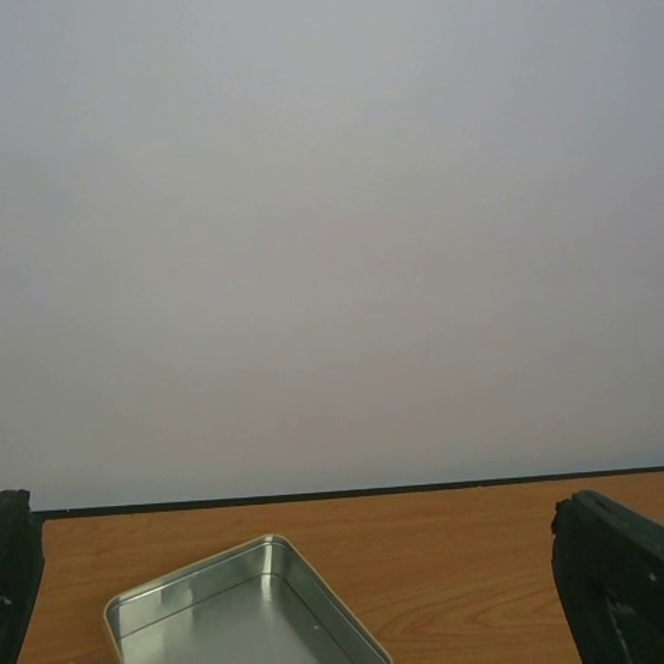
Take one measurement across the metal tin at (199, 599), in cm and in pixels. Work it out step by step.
Actual size: about 19.9 cm
Edge pixels: (112, 599), (340, 599)
Size in pixels = 340 - 112 = 228 px
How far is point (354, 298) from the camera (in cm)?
63.9
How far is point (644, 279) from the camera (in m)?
0.709
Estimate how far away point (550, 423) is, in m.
0.774
